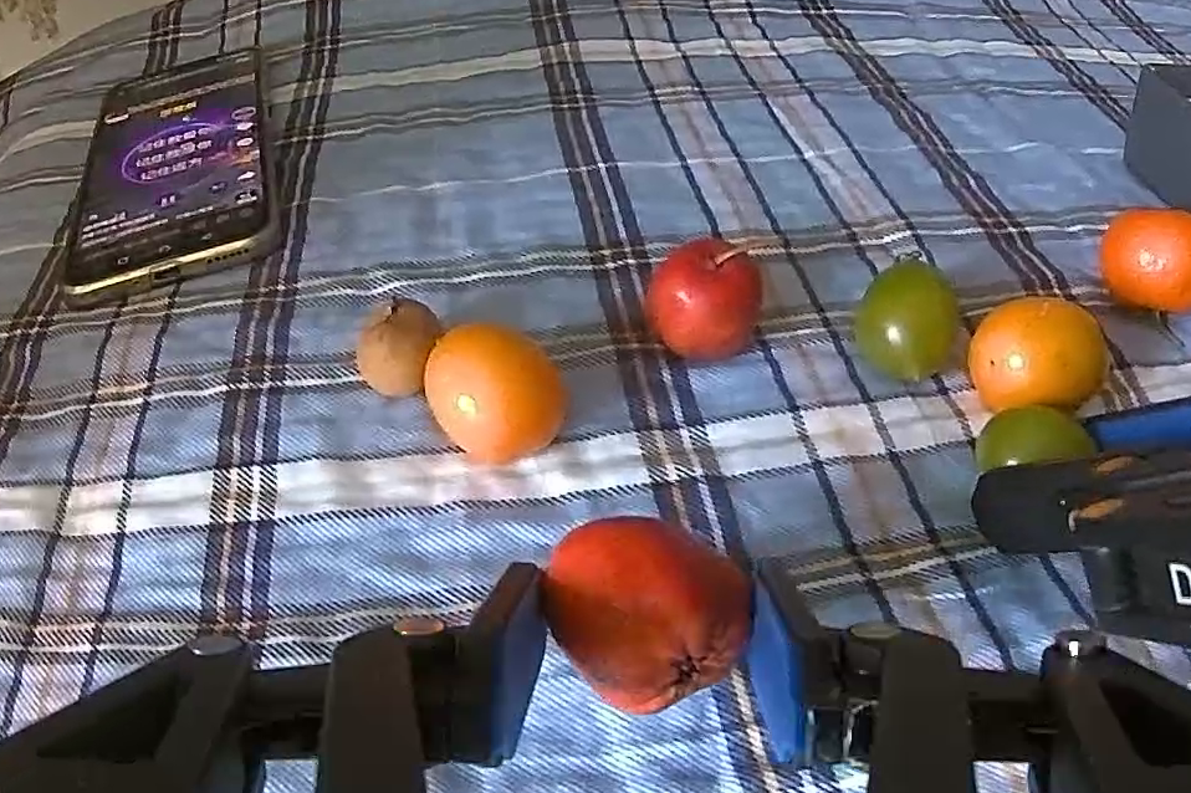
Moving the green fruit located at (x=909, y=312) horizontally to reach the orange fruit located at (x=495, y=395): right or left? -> left
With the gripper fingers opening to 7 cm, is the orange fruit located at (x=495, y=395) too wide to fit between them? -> no
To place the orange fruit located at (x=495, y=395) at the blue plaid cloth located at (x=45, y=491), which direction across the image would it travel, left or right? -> left
